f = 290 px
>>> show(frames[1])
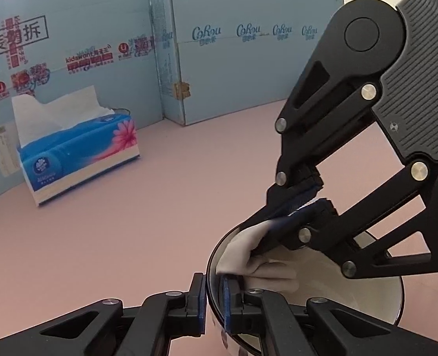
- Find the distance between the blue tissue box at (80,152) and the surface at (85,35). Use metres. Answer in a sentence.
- From the blue tissue box at (80,152) to the surface at (85,35) it is 0.190 m.
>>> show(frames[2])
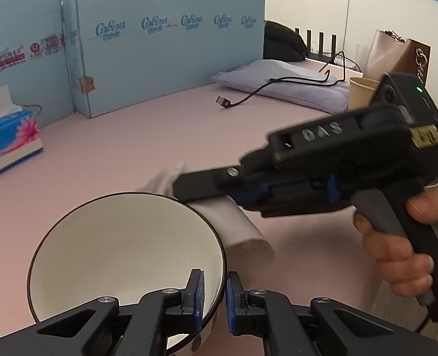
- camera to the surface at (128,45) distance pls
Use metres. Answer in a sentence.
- The surface at (128,45) is at a depth of 0.443 m.
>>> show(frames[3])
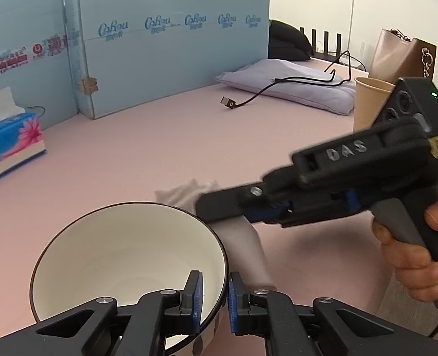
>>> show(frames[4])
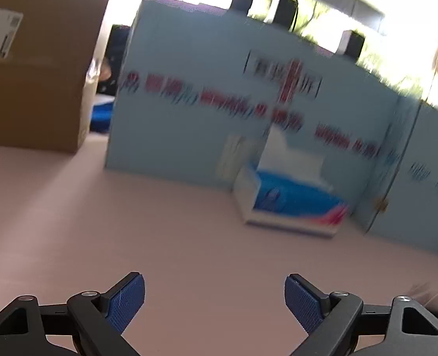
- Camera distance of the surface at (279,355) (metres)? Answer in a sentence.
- The surface at (279,355) lies at roughly 0.191 m from the camera.
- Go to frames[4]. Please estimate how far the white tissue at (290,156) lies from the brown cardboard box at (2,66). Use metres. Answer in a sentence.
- The brown cardboard box at (2,66) lies at a distance from the white tissue at (290,156) of about 0.476 m.
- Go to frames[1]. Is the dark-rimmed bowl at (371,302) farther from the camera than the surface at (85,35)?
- nope
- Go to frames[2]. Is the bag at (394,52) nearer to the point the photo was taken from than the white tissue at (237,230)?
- nope
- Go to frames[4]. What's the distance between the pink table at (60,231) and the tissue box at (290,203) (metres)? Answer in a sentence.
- The distance of the pink table at (60,231) from the tissue box at (290,203) is about 0.277 m.
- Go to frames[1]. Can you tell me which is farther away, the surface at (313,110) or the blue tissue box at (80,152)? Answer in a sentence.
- Depth comparison of the surface at (313,110) and the blue tissue box at (80,152): the farther is the blue tissue box at (80,152).
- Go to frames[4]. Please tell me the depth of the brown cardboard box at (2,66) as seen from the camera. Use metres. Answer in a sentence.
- The camera is separated from the brown cardboard box at (2,66) by 0.339 m.
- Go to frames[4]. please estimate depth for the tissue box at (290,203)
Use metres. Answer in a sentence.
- The distance from the camera to the tissue box at (290,203) is 0.377 m.
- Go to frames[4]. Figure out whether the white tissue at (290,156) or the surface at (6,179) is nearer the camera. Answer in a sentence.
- The surface at (6,179) and the white tissue at (290,156) differ in depth, and the closer of them is the surface at (6,179).
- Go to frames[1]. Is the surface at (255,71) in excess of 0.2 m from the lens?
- yep
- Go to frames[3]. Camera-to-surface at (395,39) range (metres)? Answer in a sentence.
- Measured from the camera, the surface at (395,39) is 0.508 m away.
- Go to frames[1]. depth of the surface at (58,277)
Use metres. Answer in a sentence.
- The surface at (58,277) has a depth from the camera of 0.213 m.
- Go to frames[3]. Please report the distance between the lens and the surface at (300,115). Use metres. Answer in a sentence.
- The surface at (300,115) appears at a camera distance of 0.459 m.
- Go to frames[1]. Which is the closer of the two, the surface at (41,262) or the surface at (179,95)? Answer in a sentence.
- Out of the surface at (41,262) and the surface at (179,95), closest to the camera is the surface at (41,262).
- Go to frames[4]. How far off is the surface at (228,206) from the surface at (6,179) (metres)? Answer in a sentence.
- The 3D distance between the surface at (6,179) and the surface at (228,206) comes to 0.310 m.
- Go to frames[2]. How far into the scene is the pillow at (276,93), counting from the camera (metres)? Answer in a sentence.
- The scene depth at the pillow at (276,93) is 0.521 m.
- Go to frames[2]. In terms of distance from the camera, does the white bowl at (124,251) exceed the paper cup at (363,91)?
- nope
